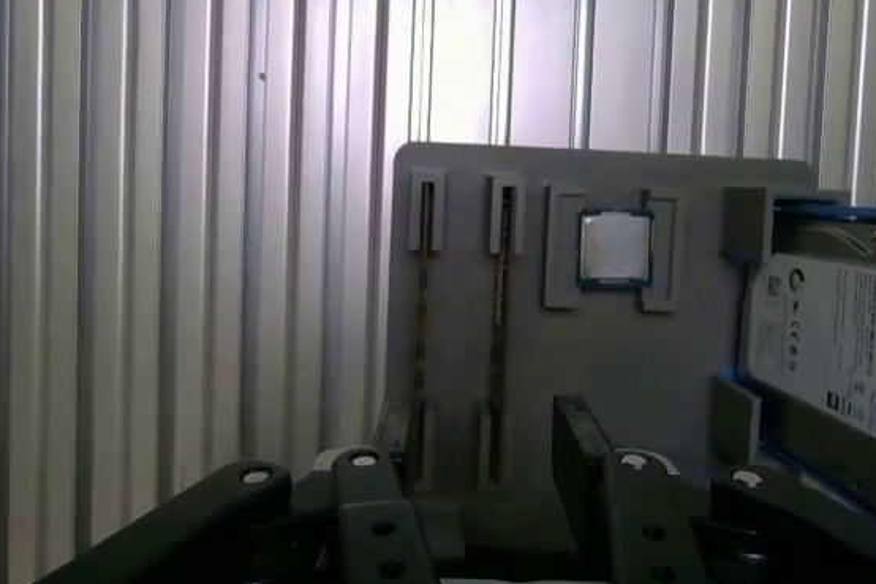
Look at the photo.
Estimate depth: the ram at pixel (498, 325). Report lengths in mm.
298mm

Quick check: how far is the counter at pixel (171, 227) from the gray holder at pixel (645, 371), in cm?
24.1cm

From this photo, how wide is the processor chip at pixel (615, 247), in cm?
3.3cm

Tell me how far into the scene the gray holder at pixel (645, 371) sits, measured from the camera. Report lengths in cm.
30.3cm

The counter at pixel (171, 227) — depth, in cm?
30.2cm

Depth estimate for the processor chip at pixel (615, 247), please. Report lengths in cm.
28.9cm

